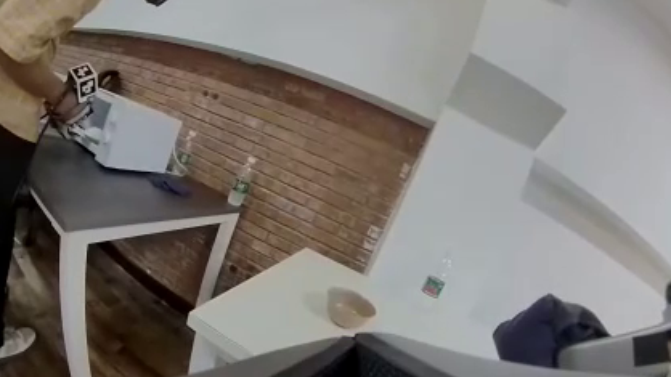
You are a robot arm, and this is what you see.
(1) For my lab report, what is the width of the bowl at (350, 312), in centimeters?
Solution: about 10.1 centimeters
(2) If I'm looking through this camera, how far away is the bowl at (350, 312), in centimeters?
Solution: about 46.5 centimeters
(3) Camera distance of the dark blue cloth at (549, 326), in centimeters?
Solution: about 12.3 centimeters
